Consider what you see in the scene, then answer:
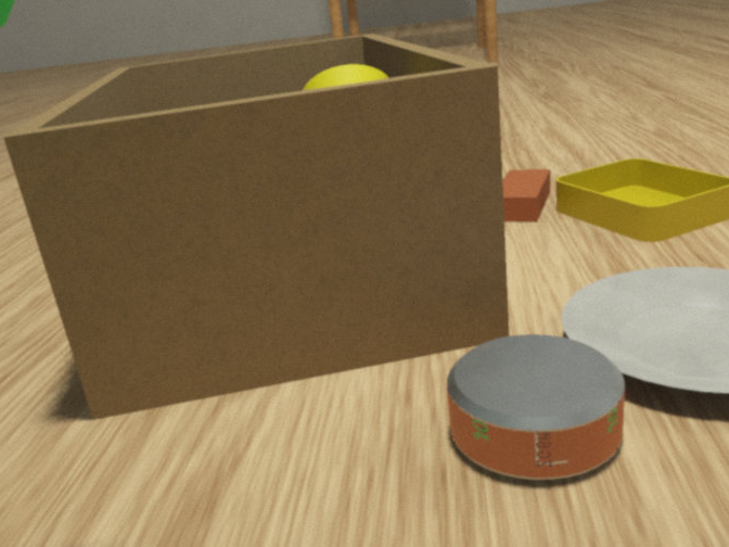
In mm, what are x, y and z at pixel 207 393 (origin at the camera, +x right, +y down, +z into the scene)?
(-95, 73, 423)

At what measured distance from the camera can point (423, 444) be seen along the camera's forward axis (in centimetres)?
35.7

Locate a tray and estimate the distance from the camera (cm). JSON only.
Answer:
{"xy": [649, 191], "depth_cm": 67.2}

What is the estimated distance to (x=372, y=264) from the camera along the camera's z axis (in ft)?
1.347

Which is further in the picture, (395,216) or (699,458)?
(395,216)

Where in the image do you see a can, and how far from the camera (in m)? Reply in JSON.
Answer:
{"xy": [536, 406], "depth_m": 0.316}

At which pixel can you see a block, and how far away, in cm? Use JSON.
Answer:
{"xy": [525, 194], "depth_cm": 63.9}

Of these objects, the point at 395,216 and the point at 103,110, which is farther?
the point at 103,110

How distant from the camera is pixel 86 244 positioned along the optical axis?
37.8 cm

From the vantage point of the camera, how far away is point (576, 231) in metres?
0.606

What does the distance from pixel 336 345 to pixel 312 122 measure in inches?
5.35

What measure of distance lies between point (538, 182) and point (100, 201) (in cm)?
43.1

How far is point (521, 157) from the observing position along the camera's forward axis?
0.856 m

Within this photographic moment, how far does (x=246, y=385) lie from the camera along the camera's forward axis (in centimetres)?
42.5

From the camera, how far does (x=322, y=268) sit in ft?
1.332

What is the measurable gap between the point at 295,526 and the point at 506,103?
3.331 ft

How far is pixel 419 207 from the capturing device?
1.321 feet

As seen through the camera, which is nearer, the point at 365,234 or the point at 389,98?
the point at 389,98

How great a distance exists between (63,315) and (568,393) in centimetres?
27.3

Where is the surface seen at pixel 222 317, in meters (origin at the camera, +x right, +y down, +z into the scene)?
(-0.082, 0.026, 0.406)

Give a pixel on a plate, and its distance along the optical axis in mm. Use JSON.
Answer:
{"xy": [712, 329], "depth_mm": 420}
